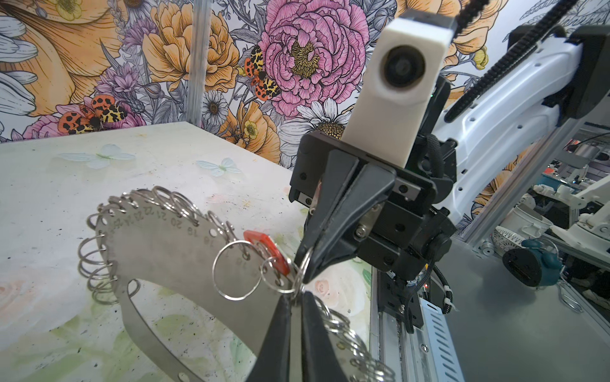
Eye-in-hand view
The camera's distance to pixel <501, 262> comes out to 592 mm.
The camera's distance to pixel <421, 196> comes out to 149 mm.
The camera's distance to pixel <220, 175> comes out to 535 mm.
The camera's distance to pixel <239, 75> comes out to 737 mm.
